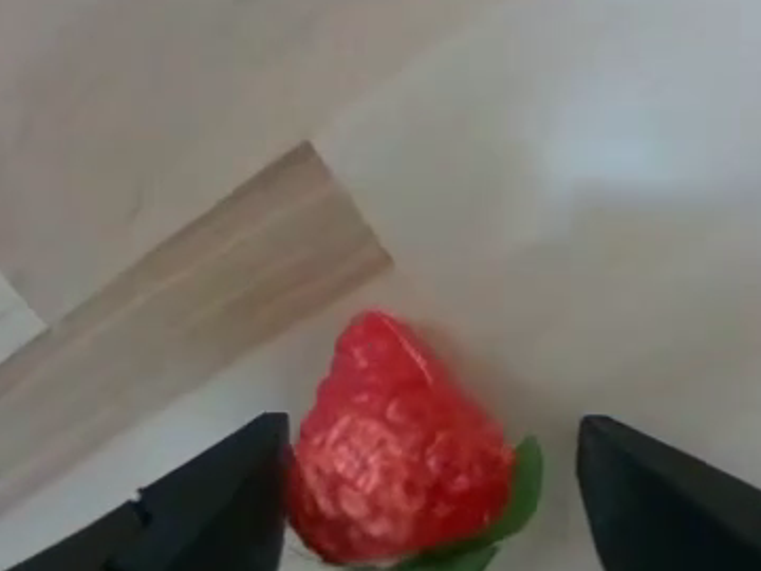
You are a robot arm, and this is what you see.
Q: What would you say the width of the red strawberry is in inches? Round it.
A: Roughly 1in.
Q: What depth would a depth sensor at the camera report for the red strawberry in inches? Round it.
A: Its depth is about 3in.
